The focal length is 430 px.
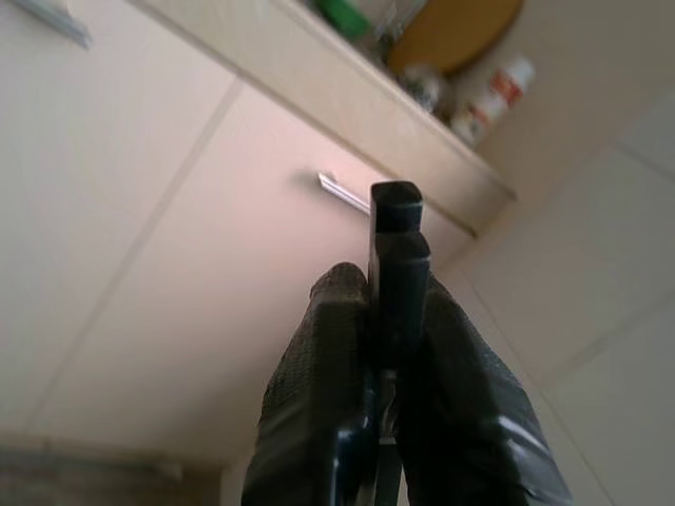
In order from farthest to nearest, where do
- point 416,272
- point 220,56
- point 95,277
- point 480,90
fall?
point 480,90 > point 95,277 > point 220,56 > point 416,272

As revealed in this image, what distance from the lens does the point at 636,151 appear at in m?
0.509

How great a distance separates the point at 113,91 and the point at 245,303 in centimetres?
30.9

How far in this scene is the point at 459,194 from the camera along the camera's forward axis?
1.794ft

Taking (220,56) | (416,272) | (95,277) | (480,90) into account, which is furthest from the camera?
(480,90)

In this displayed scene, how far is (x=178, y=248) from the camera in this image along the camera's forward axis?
0.523 m

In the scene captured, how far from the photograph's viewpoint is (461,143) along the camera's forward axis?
20.00 inches

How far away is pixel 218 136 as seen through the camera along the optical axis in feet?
1.465

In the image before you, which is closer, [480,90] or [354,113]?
[354,113]

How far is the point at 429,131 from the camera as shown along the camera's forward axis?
1.600ft

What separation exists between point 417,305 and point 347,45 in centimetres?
41.2

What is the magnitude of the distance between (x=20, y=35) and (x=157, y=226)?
0.215 metres

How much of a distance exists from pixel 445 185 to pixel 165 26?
0.350 metres

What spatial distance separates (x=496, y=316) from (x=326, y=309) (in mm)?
549

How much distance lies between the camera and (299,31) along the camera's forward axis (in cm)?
39.8

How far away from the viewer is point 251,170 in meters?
0.475

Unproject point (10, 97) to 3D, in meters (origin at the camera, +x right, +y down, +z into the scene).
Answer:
(-0.300, -0.138, 0.389)

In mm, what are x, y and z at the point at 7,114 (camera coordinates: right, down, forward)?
(-308, -125, 397)

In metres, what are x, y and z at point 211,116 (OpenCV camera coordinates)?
(-0.128, -0.134, 0.432)

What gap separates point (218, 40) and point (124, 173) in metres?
0.173

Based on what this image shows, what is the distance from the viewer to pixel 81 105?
0.404 m

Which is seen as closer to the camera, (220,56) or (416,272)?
(416,272)

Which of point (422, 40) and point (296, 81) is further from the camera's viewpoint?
point (422, 40)
